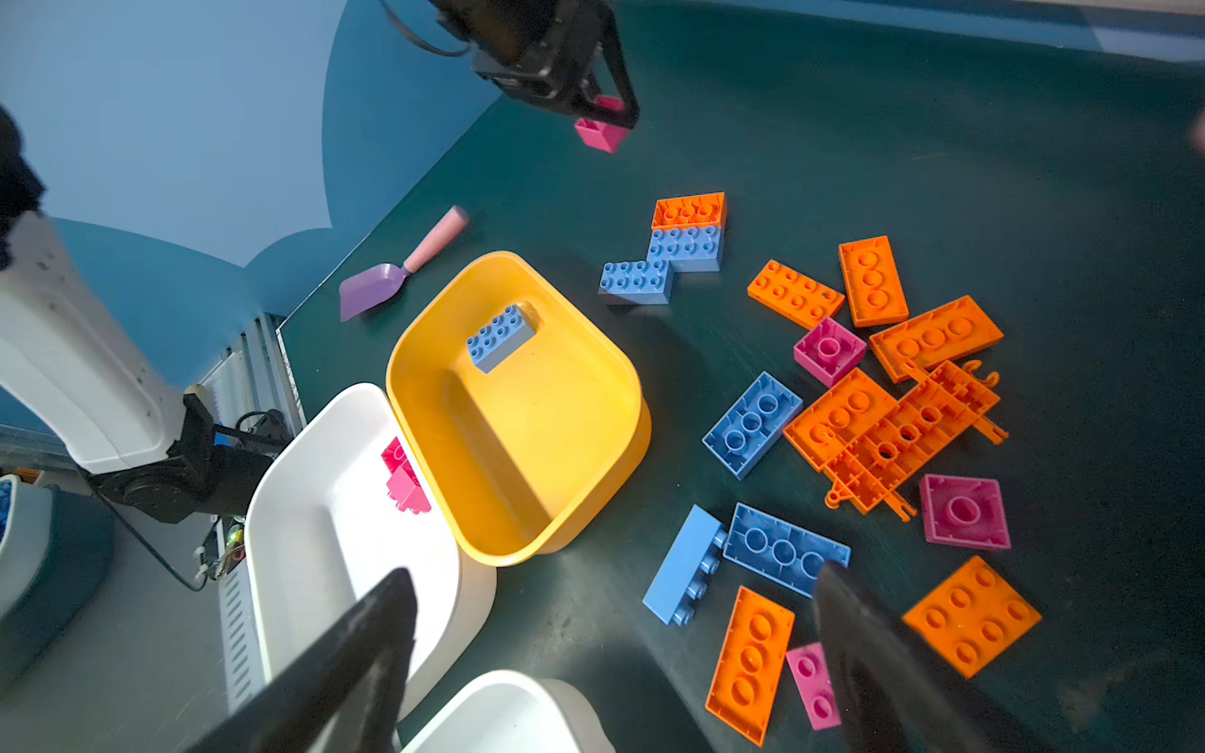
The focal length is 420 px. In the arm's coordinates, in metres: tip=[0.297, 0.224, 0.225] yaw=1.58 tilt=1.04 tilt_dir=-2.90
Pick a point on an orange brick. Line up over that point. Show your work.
Orange brick: at (759, 625)
Where the gripper would land: (724, 600)
Error right in the picture: about 0.019 m
Error up in the picture: about -0.013 m
Picture right, in the arm's axes = (cos(yaw), sin(yaw)) = (cos(1.58), sin(1.58)) = (-0.009, 1.000)
Picture up, in the arm's axes = (-sin(yaw), cos(yaw)) = (-1.000, -0.009)
Move = error right * picture right + error up * picture up = 0.019 * (-0.009, 1.000) + (-0.013) * (-1.000, -0.009) = (0.013, 0.019) m
Goal = tip + move = (0.297, 0.224) + (0.013, 0.019) = (0.310, 0.243) m
Length of the move = sqrt(0.013^2 + 0.019^2) = 0.023 m
Lined up before moving (within 0.02 m)? 0.023 >= 0.02, so no
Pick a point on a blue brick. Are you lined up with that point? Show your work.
Blue brick: at (738, 440)
Where the gripper would land: (724, 600)
Error right in the picture: about 0.024 m
Error up in the picture: about 0.090 m
Picture right, in the arm's axes = (cos(yaw), sin(yaw)) = (cos(1.58), sin(1.58)) = (-0.009, 1.000)
Picture up, in the arm's axes = (-sin(yaw), cos(yaw)) = (-1.000, -0.009)
Move = error right * picture right + error up * picture up = 0.024 * (-0.009, 1.000) + 0.090 * (-1.000, -0.009) = (-0.090, 0.023) m
Goal = tip + move = (0.297, 0.224) + (-0.090, 0.023) = (0.207, 0.247) m
Length of the move = sqrt((-0.090)^2 + 0.023^2) = 0.093 m
Lined up (within 0.02 m)? 0.093 >= 0.02, so no
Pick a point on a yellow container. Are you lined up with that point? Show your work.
Yellow container: at (529, 437)
Where the gripper would land: (724, 600)
Error right in the picture: about -0.151 m
Error up in the picture: about 0.118 m
Picture right, in the arm's axes = (cos(yaw), sin(yaw)) = (cos(1.58), sin(1.58)) = (-0.009, 1.000)
Picture up, in the arm's axes = (-sin(yaw), cos(yaw)) = (-1.000, -0.009)
Move = error right * picture right + error up * picture up = -0.151 * (-0.009, 1.000) + 0.118 * (-1.000, -0.009) = (-0.117, -0.152) m
Goal = tip + move = (0.297, 0.224) + (-0.117, -0.152) = (0.180, 0.072) m
Length of the move = sqrt((-0.117)^2 + (-0.152)^2) = 0.192 m
Lined up (within 0.02 m)? 0.192 >= 0.02, so no
